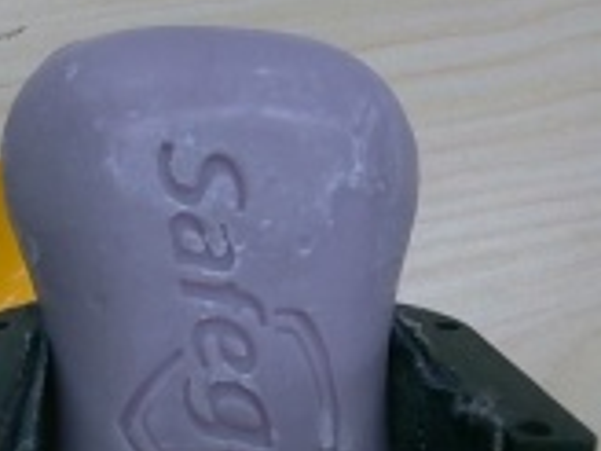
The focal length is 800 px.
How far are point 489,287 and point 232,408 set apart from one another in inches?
6.74

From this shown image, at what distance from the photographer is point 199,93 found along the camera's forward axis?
8.2cm

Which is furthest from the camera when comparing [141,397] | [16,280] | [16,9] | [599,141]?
[599,141]

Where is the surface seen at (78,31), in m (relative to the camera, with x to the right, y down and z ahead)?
(-0.066, -0.058, 0.235)

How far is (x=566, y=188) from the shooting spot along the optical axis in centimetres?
25.6

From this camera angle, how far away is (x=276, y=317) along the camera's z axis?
0.257 feet

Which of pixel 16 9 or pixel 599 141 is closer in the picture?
pixel 16 9

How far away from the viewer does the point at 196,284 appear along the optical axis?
3.04 inches

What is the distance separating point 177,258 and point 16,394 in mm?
21

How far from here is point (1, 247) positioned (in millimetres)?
163

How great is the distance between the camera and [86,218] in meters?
0.078

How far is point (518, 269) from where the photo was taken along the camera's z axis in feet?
0.793

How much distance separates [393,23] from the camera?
0.867 feet

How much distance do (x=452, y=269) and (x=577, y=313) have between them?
0.037 meters

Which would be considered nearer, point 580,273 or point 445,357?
point 445,357

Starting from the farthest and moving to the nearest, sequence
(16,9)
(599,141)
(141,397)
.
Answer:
(599,141), (16,9), (141,397)

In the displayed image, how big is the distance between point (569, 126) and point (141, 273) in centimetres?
21.4

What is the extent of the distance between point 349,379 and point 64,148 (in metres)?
0.037

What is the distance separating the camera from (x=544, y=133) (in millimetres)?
262

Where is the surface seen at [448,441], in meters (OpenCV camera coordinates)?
(0.014, 0.021, 0.078)

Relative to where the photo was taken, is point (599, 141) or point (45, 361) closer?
point (45, 361)

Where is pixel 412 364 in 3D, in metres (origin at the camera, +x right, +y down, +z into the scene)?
(0.011, 0.015, 0.087)
